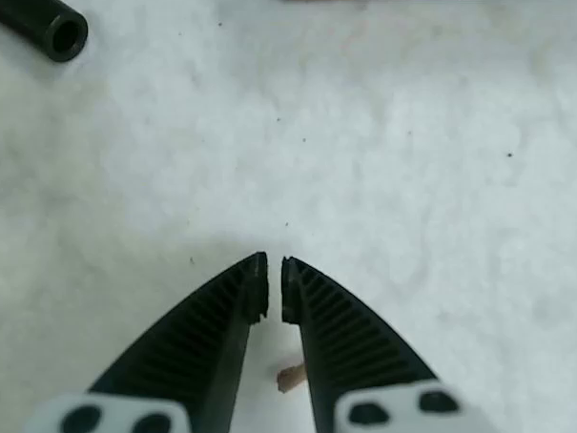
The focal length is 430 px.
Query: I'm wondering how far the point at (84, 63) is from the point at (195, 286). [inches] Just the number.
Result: 3.2
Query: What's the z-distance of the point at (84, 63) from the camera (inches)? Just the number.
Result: 5.6
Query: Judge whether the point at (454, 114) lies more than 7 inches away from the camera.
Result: no
